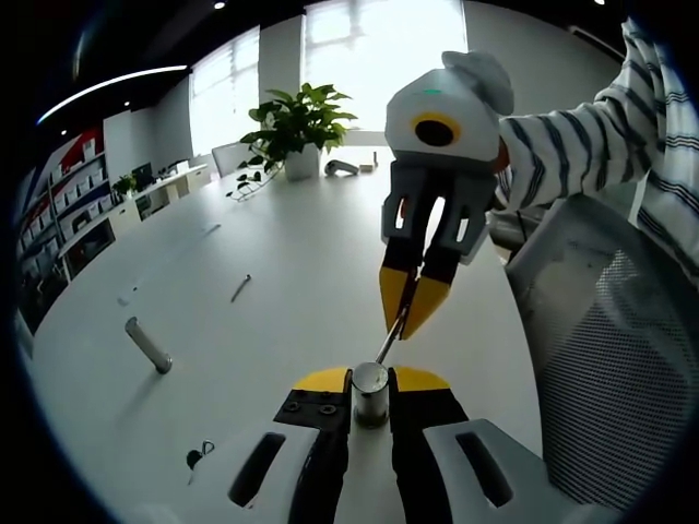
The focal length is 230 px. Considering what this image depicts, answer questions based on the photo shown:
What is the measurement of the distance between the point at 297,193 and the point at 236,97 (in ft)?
10.193

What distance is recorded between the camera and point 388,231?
0.535 ft

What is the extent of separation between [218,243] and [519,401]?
0.496m

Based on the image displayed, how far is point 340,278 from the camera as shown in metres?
0.287

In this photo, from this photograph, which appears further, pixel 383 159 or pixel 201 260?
pixel 383 159

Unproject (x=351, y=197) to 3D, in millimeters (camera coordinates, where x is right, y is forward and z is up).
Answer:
(-40, 558, 175)

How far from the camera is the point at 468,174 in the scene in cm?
14.5

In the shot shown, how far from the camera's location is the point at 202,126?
98.09 inches

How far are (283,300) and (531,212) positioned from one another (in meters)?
1.509

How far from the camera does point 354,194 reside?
571mm

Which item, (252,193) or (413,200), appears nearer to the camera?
(413,200)

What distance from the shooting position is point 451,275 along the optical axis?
0.143 metres

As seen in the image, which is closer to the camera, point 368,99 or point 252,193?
point 252,193

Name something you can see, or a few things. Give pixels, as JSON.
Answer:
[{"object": "mesh chair", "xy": [612, 349]}]

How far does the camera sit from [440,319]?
229mm

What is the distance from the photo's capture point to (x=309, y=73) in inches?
73.14

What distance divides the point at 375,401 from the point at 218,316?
21.1 cm

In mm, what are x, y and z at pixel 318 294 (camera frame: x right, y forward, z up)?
(-56, 264, -31)
